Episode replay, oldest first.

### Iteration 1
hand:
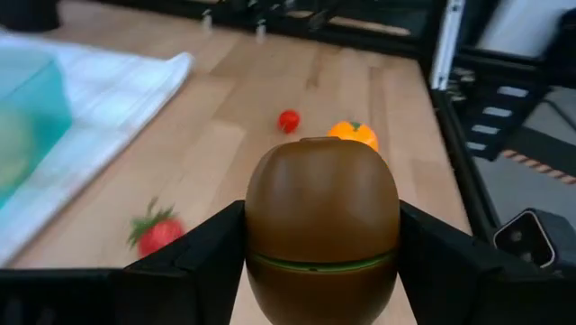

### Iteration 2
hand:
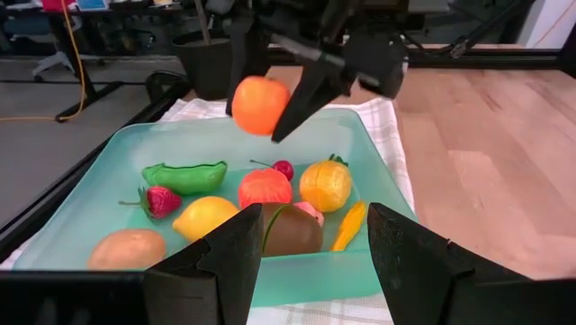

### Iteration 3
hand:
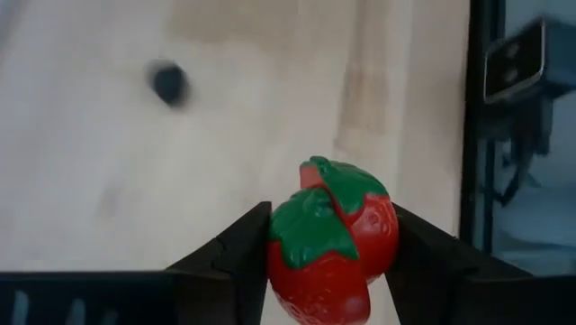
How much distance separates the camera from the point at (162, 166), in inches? It's 7.6 in away.
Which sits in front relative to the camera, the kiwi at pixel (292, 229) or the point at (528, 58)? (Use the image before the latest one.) The closer one is the kiwi at pixel (292, 229).
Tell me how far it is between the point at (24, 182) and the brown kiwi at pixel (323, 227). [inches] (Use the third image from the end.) approx 11.2 in
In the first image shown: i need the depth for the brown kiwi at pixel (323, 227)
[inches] About 3.1 in.
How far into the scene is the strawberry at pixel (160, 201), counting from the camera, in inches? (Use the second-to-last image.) The strawberry at pixel (160, 201) sits about 10.9 in away.
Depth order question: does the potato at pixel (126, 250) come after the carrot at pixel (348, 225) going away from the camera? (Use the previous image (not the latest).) Nope.
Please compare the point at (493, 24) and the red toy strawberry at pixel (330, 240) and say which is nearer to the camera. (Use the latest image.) The red toy strawberry at pixel (330, 240) sits closer.
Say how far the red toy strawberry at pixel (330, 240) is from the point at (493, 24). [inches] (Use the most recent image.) Estimated: 10.3 in.
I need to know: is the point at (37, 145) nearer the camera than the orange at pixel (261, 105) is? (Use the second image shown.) Nope.
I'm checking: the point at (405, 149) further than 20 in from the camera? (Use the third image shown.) Nope.
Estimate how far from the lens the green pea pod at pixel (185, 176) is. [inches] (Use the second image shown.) Estimated at 11.8 in.
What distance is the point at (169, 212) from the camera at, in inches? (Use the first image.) About 9.6 in from the camera.
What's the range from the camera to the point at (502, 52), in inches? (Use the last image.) Roughly 7.9 in.
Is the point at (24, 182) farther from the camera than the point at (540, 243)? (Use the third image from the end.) Yep.
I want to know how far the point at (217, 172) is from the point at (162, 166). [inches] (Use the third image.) About 1.4 in.
